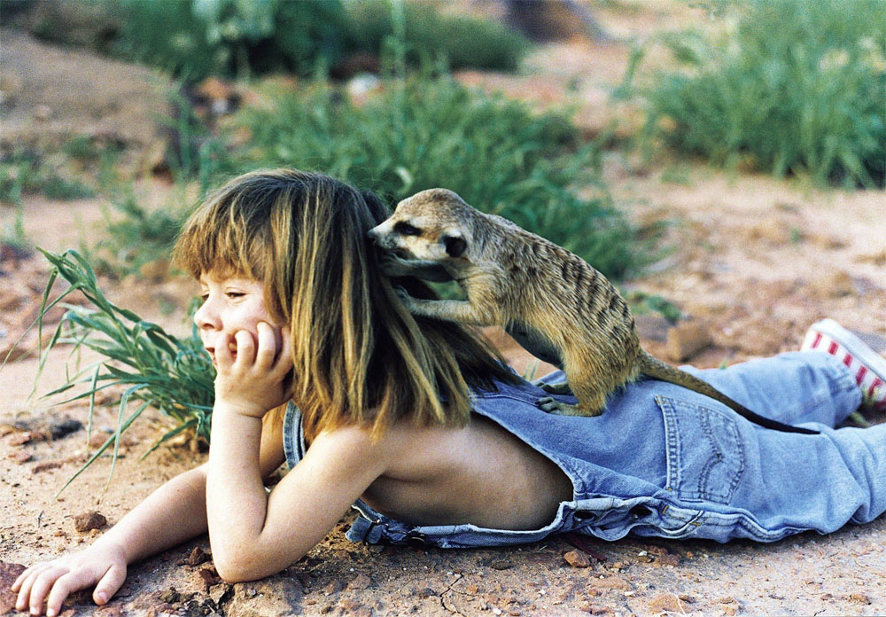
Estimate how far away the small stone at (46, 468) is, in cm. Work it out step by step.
Edge pixels: (31, 470), (61, 463)
True span ~ 8.8 cm
Apparent span = sqrt((61 - 31)**2 + (470 - 463)**2) = 31 px
Focal length ~ 830 px
Depth = focal length * true span / apparent span = 830 * 8.8 / 31 = 235.6 cm
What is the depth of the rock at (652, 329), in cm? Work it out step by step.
Edge pixels: (635, 324), (670, 324)
True span ~ 14.4 cm
Apparent span = 670 - 635 = 35 px
Depth = focal length * true span / apparent span = 830 * 14.4 / 35 = 341.5 cm
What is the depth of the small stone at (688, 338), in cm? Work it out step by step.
Edge pixels: (665, 341), (711, 341)
True span ~ 17.8 cm
Apparent span = 711 - 665 = 46 px
Depth = focal length * true span / apparent span = 830 * 17.8 / 46 = 321.2 cm
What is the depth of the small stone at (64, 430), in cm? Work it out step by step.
Edge pixels: (51, 437), (81, 423)
True span ~ 10.3 cm
Apparent span = sqrt((81 - 51)**2 + (437 - 423)**2) = 33 px
Depth = focal length * true span / apparent span = 830 * 10.3 / 33 = 259.1 cm
